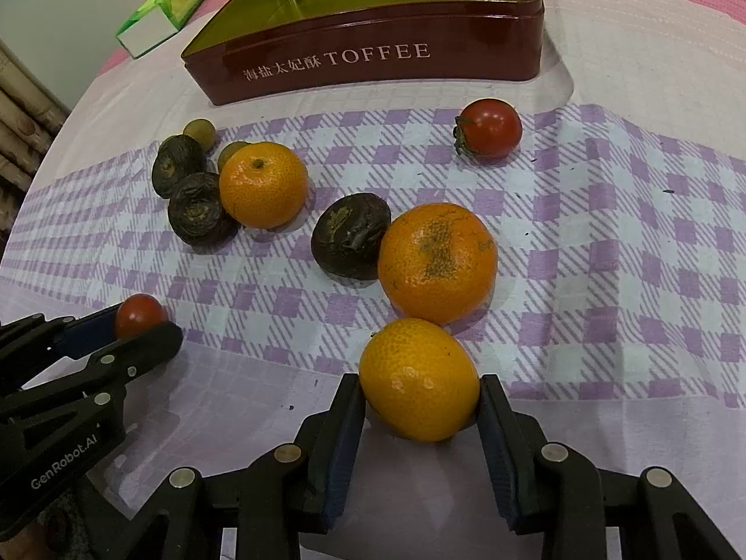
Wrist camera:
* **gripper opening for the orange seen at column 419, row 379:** 0.039 m
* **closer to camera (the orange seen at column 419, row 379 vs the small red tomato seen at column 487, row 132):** the orange
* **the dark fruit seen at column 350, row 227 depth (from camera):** 0.132 m
